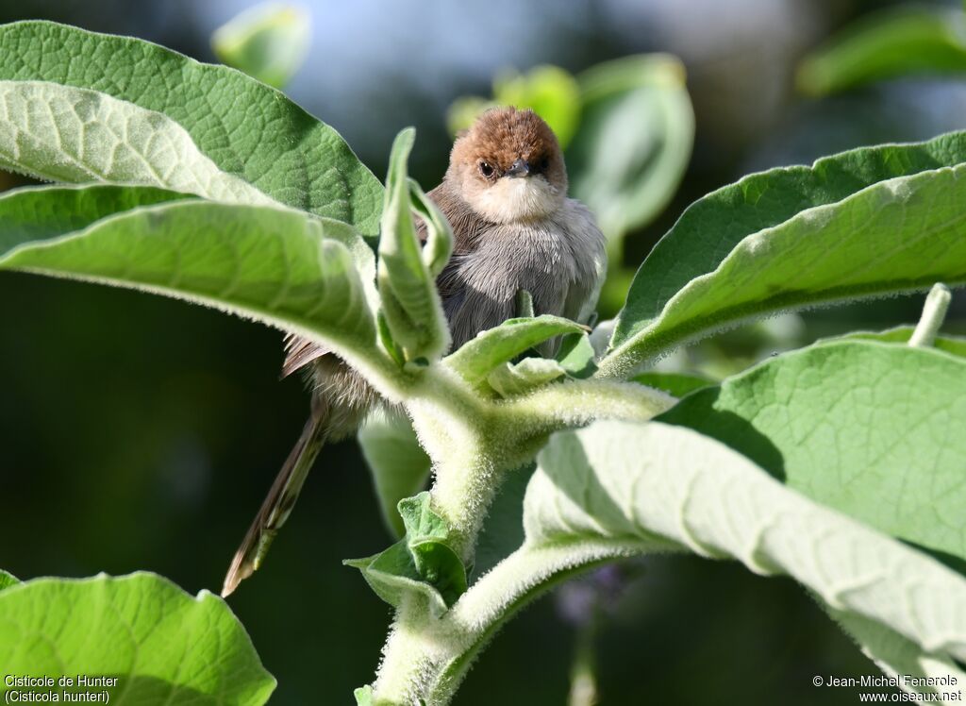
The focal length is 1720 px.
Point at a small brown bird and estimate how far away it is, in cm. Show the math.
Pixel: (473, 281)
Edge pixels: (222, 591), (561, 154)
Span in pixels = sqrt((561 - 222)**2 + (591 - 154)**2) = 553 px
Actual span ~ 10.5 cm
Depth = focal length * actual span / span in pixels = 1720 * 10.5 / 553 = 32.7 cm
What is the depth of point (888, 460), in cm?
19.3
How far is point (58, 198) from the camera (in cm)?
20.4
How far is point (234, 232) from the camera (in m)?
0.194
